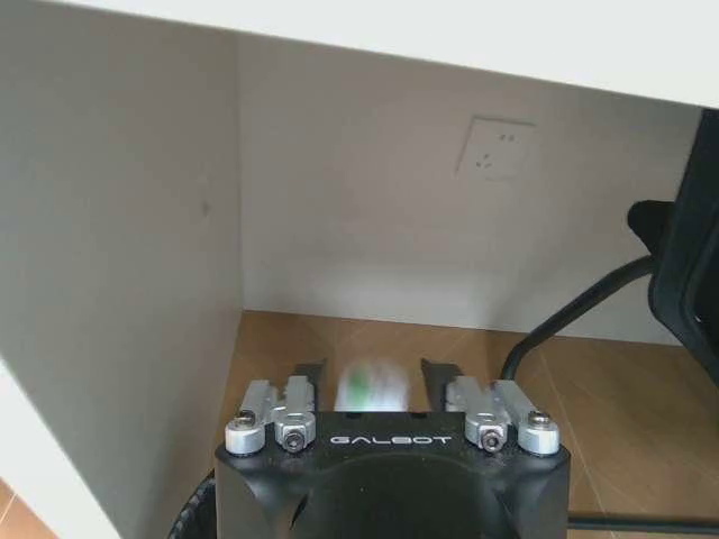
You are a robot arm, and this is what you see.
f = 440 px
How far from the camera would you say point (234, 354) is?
about 0.707m

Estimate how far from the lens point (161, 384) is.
about 0.337m

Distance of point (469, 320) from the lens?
about 0.814m

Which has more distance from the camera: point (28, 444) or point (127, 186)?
point (127, 186)

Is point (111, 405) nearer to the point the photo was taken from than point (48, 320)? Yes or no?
no

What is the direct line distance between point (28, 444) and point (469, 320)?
about 0.716m

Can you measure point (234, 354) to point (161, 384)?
about 0.376m

